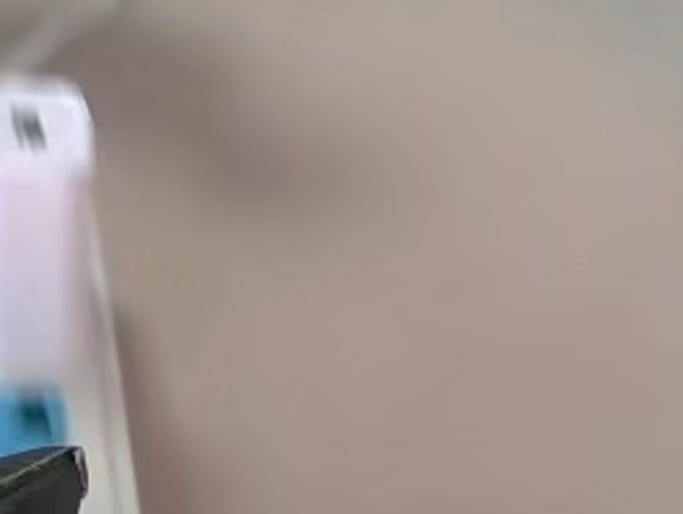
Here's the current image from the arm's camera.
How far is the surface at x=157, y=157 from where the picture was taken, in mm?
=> approx. 388 mm
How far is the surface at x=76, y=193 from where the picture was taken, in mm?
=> approx. 215 mm
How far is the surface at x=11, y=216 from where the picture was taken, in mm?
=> approx. 211 mm
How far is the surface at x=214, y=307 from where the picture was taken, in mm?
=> approx. 304 mm
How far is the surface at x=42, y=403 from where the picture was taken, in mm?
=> approx. 238 mm
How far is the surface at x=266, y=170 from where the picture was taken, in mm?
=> approx. 402 mm
